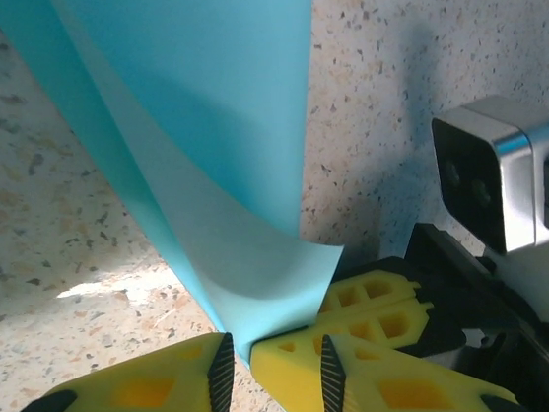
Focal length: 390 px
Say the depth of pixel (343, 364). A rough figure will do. Roughly 7 cm
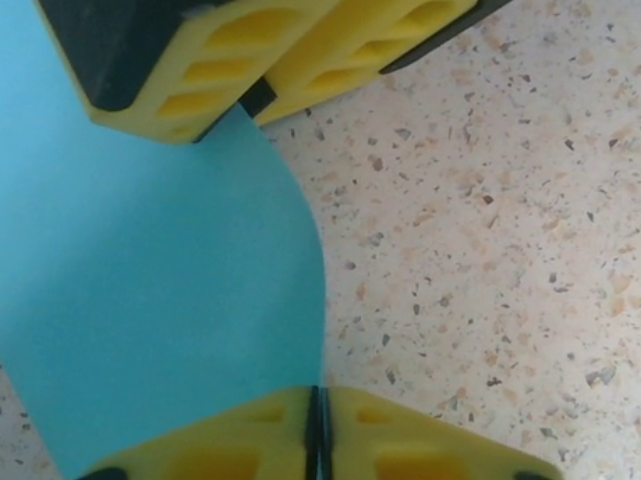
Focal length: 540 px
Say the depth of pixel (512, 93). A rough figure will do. Roughly 13 cm
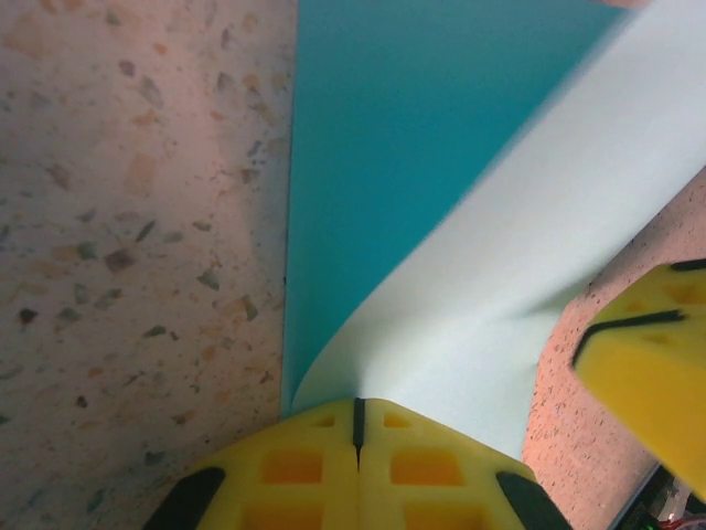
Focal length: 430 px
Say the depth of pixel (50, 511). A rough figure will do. Roughly 6 cm
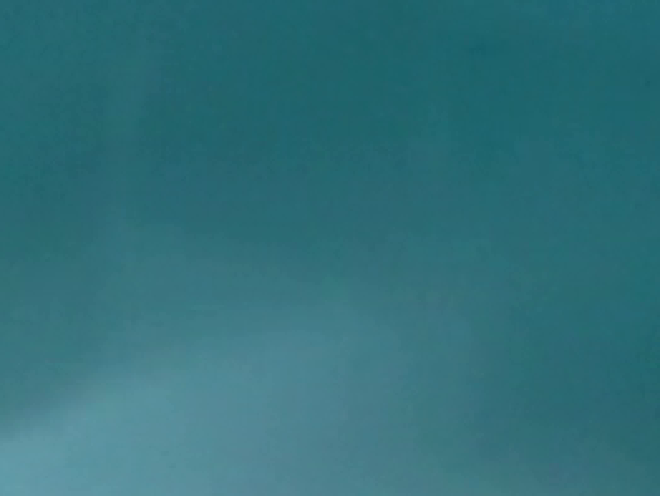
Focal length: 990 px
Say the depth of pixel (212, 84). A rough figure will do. Roughly 10 cm
